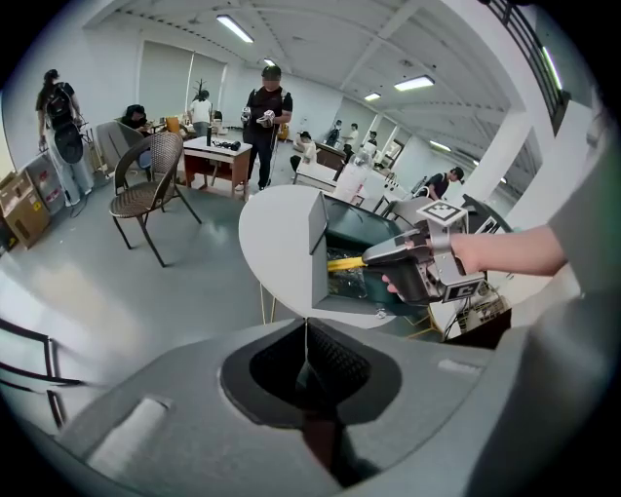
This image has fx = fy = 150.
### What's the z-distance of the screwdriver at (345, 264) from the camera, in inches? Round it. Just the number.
11

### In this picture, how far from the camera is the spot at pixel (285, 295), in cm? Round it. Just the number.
22

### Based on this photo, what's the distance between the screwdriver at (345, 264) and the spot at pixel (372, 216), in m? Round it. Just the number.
0.20

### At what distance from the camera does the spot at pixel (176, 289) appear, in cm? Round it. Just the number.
65

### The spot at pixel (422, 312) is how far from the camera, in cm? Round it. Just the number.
104

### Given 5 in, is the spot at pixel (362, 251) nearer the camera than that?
No.

